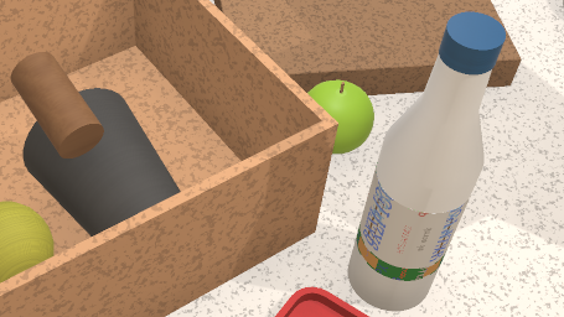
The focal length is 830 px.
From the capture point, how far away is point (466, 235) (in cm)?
64.5

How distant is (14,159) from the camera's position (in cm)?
64.9

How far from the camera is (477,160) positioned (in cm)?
49.4

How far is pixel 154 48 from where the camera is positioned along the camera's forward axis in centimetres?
71.8

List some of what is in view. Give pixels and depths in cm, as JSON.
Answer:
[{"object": "cylinder", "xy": [56, 105], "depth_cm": 53.1}, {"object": "bottle", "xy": [427, 171], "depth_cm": 48.7}]
